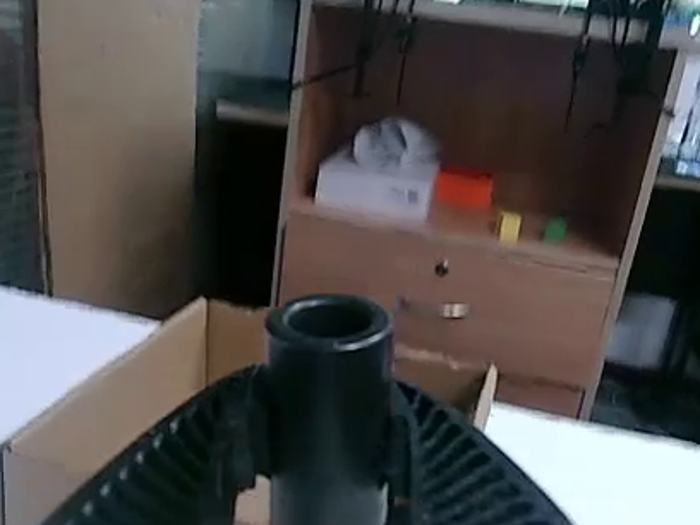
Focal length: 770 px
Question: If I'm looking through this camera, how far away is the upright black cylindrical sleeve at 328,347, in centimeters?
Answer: 12.1

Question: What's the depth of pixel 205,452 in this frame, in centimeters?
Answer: 11.2

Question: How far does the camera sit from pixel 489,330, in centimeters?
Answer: 138.8

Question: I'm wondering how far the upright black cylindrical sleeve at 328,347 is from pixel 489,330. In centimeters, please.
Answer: 129.7

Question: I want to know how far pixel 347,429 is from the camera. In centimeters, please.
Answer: 12.7

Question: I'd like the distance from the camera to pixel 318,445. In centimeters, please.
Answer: 12.7

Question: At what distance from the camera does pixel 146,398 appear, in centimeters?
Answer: 39.4

